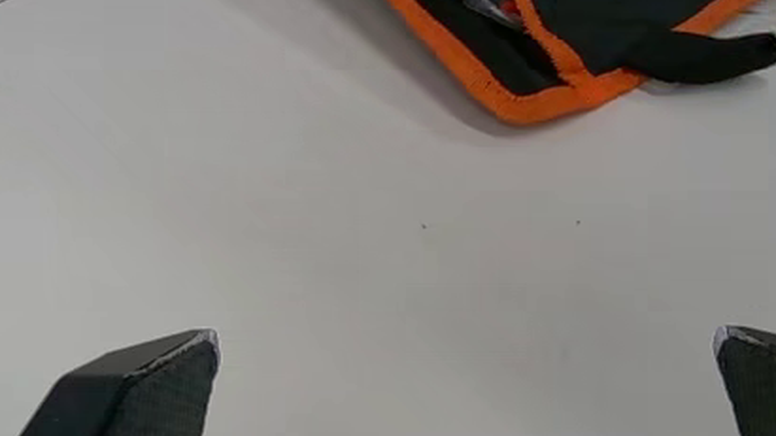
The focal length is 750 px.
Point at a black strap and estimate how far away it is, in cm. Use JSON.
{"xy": [673, 55], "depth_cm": 25.8}
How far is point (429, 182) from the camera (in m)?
0.223
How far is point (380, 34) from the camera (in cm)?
27.0
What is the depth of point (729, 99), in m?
0.255
